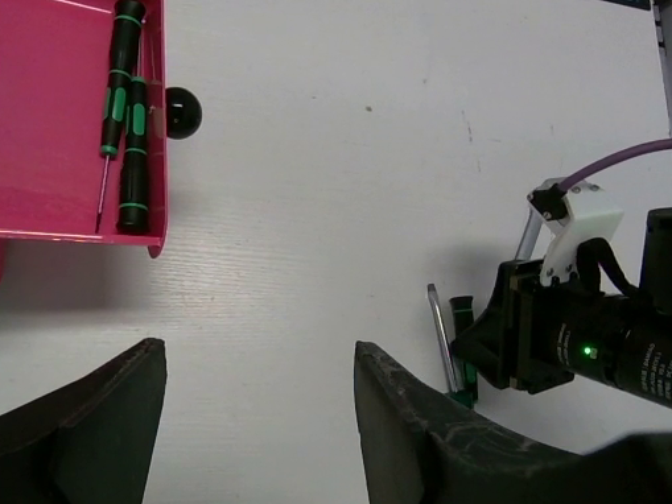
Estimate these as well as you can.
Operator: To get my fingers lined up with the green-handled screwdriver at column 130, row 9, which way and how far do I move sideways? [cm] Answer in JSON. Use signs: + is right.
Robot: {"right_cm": -8.5}
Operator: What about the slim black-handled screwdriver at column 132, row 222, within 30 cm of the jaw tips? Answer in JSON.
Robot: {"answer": true}
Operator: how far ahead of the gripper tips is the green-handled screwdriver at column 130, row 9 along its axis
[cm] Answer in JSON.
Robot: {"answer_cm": 24.6}
